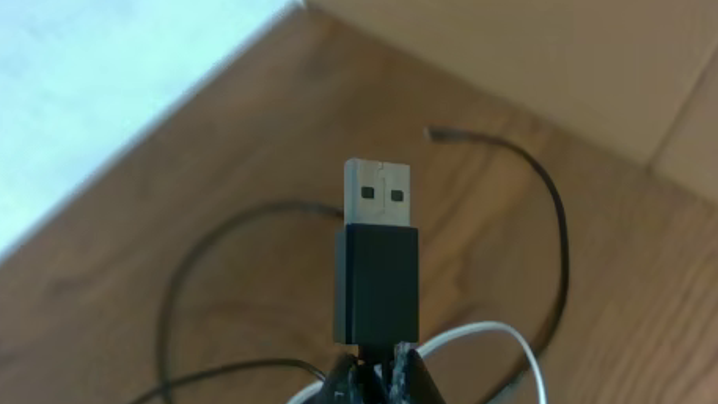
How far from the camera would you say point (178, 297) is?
424 millimetres

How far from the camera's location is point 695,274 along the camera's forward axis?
0.36 meters

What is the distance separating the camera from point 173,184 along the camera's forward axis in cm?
49.0

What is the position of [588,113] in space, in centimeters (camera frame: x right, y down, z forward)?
(19.0, -7.2, 42.0)

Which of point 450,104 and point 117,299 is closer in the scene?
point 117,299

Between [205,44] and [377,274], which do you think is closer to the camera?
[377,274]

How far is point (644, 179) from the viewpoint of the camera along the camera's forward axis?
1.351ft

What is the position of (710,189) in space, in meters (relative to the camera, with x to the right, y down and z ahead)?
(0.271, -0.010, 0.386)

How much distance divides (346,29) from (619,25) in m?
0.30

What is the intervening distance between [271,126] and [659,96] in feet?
1.10

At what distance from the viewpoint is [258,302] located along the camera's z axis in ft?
1.35

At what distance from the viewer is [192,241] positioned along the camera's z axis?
45.2 cm

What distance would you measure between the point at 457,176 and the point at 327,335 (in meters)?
0.17

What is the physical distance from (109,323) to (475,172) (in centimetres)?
33.4

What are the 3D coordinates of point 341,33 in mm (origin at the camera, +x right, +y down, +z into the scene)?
(-18, -183, 566)

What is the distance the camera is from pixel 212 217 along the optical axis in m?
0.46

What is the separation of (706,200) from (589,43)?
6.18 inches

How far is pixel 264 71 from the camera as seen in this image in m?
0.55

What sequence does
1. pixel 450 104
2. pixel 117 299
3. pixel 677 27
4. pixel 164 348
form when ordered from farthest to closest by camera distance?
pixel 450 104 → pixel 117 299 → pixel 164 348 → pixel 677 27

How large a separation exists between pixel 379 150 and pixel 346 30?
0.566 ft

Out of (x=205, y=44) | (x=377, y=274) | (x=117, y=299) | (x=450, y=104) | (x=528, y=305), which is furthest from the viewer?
(x=205, y=44)

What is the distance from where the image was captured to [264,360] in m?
0.38

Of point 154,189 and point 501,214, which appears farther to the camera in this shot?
point 154,189
